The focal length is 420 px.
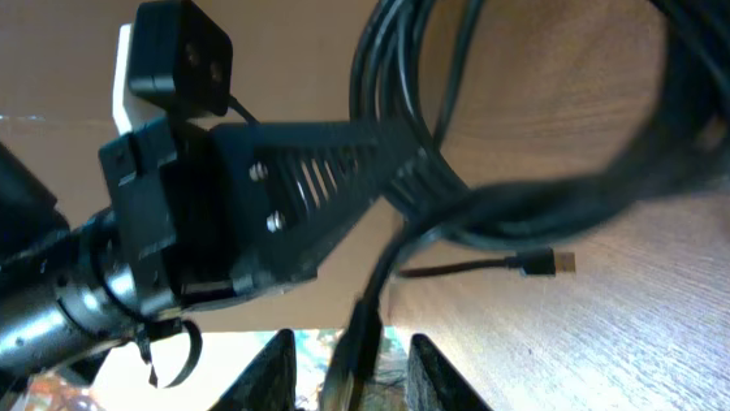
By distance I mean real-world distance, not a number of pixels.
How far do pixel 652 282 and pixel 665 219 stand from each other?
3.8 centimetres

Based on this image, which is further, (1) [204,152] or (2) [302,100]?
(2) [302,100]

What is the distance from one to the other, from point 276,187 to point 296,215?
13 mm

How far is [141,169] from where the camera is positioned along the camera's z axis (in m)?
0.140

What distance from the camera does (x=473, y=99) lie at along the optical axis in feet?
1.634

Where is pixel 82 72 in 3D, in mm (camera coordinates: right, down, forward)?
(-508, -240, 739)

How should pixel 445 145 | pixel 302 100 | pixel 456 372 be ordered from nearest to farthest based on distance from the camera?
1. pixel 456 372
2. pixel 445 145
3. pixel 302 100

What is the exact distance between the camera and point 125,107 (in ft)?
0.553

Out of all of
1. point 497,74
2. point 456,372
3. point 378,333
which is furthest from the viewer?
point 497,74

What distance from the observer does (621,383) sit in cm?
26.6

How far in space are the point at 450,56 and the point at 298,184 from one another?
47.0cm

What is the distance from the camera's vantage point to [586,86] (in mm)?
303

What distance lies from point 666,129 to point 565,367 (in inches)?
7.32

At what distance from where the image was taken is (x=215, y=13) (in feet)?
2.513

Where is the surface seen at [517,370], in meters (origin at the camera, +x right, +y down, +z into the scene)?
(0.139, 0.151, 0.389)

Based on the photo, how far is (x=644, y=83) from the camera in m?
0.252

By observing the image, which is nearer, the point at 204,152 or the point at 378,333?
the point at 378,333

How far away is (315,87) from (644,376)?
2.293 ft

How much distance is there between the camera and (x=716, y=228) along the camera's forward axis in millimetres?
209

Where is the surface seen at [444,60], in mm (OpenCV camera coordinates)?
(111, -204, 596)

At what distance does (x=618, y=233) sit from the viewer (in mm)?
270

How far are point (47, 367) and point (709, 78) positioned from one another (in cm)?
33.8

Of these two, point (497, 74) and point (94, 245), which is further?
point (497, 74)
